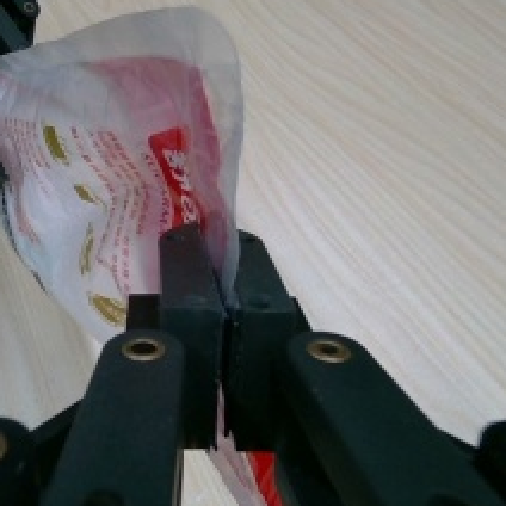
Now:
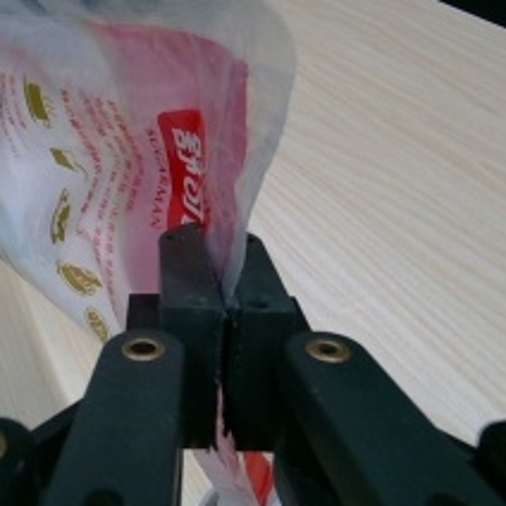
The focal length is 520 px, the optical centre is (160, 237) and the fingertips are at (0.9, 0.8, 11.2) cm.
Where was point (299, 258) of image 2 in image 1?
[333, 240]
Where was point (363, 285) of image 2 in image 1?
[397, 272]
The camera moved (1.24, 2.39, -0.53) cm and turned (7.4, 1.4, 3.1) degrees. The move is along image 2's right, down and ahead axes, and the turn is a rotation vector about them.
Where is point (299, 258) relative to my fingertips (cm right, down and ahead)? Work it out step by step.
In image 1: (333, 240)
Lens distortion: small
Without the rotation = (333, 240) rotated by (-7.4, -1.4, -3.1) degrees = (322, 298)
Shift in y = 298 - 258 = 40 px
Pixels from centre = 298 - 237 = 61 px
Depth = (focal length * move down - pixels from centre * move ahead) / shift = (520 * 2.39 - 61 * (-0.53)) / 40 = (1242.8 - (-32.33)) / 40 = 1275.13 / 40 = 31.9 cm
Right of the camera = (x - centre x) * depth / focal length = (299 - 160) * 31.9 / 520 = 8.5 cm
Down from the camera = (y - centre y) * depth / focal length = (258 - 237) * 31.9 / 520 = 1.3 cm
Offset = (right, down, depth) - fingertips = (8.5, 1.3, 31.9) - (0.9, 0.8, 11.2) = (7.6, 0.5, 20.7) cm
Between the fingers? no
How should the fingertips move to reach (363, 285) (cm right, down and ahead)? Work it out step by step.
In image 1: (397, 272)
Lens distortion: small
Without the rotation = (397, 272) rotated by (-7.4, -1.4, -3.1) degrees = (389, 327)
Shift in y = 327 - 285 = 42 px
Pixels from centre = 327 - 237 = 90 px
Depth = (focal length * move down - pixels from centre * move ahead) / shift = (520 * 2.39 - 90 * (-0.53)) / 42 = (1242.8 - (-47.7)) / 42 = 1290.5 / 42 = 30.7 cm
Right of the camera = (x - centre x) * depth / focal length = (363 - 160) * 30.7 / 520 = 12.0 cm
Down from the camera = (y - centre y) * depth / focal length = (285 - 237) * 30.7 / 520 = 2.8 cm
Offset = (right, down, depth) - fingertips = (12.0, 2.8, 30.7) - (0.9, 0.8, 11.2) = (11.1, 2.0, 19.5) cm
Between the fingers? no
